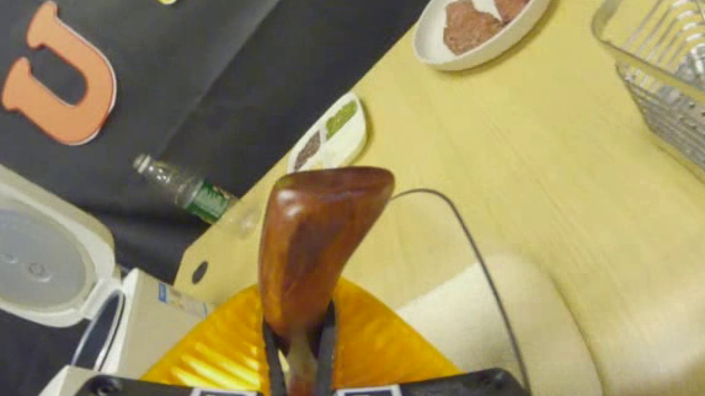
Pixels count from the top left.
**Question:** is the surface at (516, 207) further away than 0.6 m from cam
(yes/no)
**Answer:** No

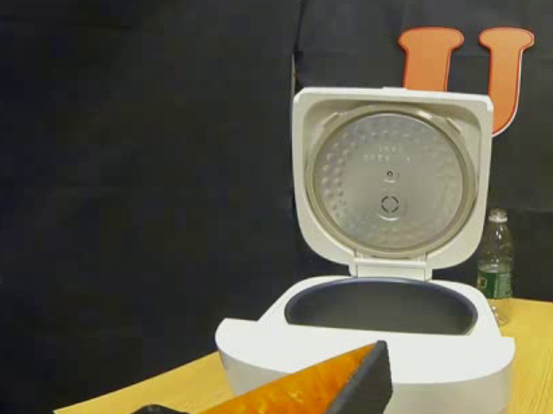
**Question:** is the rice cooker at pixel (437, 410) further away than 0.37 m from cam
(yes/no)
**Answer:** No

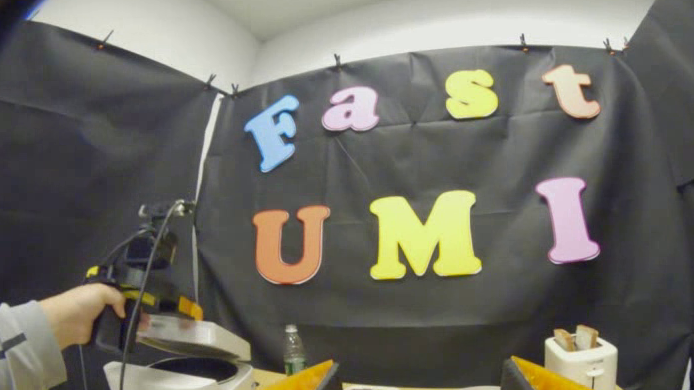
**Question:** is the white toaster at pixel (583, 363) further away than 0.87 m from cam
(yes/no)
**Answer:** No

